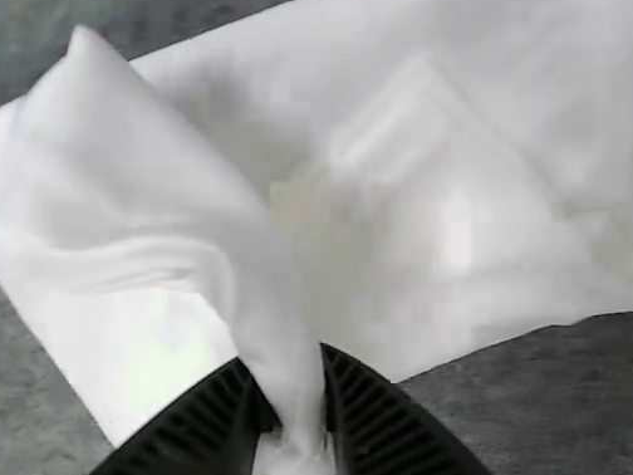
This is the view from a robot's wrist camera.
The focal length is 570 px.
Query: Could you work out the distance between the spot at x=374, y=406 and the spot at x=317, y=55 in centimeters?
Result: 9.4cm.
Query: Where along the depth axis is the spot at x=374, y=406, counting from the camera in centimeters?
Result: 10.2cm.
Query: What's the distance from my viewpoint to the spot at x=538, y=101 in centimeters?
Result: 15.8cm.
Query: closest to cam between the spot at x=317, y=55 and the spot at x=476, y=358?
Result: The spot at x=317, y=55.
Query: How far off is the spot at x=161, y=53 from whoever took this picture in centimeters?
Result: 15.8cm.
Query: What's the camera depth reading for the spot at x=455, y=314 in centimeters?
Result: 17.8cm.
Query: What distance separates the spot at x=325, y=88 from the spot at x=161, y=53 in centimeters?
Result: 4.6cm.
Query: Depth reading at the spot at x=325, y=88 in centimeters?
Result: 15.6cm.
